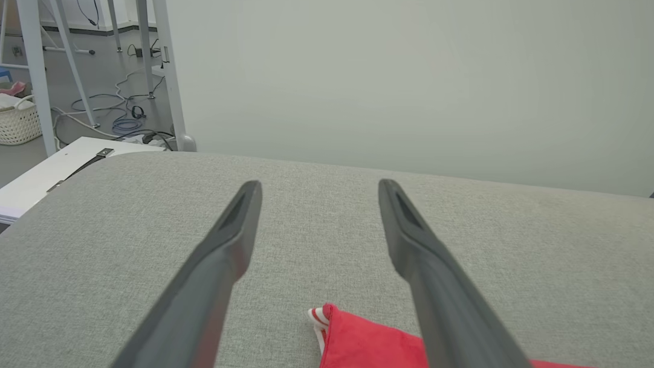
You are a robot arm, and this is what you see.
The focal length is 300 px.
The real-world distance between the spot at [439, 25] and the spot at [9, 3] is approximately 2.65 metres.
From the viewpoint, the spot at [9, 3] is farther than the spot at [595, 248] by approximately 1.22 metres.
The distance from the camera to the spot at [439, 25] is 0.54 metres.
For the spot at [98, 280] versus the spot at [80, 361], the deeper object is the spot at [98, 280].
